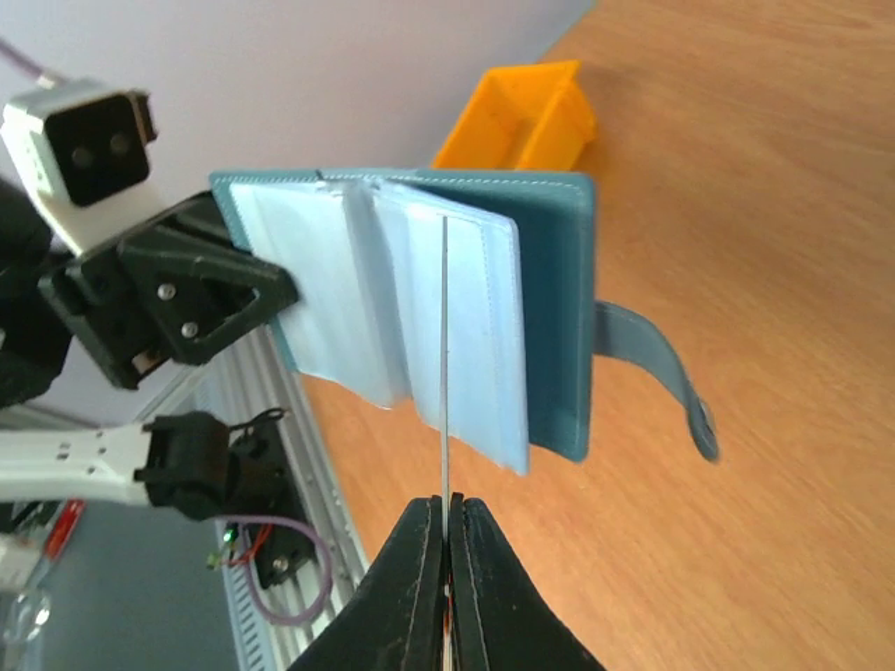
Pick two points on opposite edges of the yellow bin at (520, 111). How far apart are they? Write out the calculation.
Real span ≈ 13.7 cm
Edge pixels: (462, 116), (593, 116)
Span in the image = 593 - 462 = 131 px
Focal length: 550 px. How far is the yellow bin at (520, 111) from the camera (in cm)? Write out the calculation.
Distance from the camera = focal length · real span / span in the image = 550 · 13.7 / 131 = 57.5 cm
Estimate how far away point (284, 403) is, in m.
0.669
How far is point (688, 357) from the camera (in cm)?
42.0
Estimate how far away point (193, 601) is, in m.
0.603
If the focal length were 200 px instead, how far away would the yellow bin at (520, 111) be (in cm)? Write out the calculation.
Distance from the camera = focal length · real span / span in the image = 200 · 13.7 / 131 = 20.9 cm
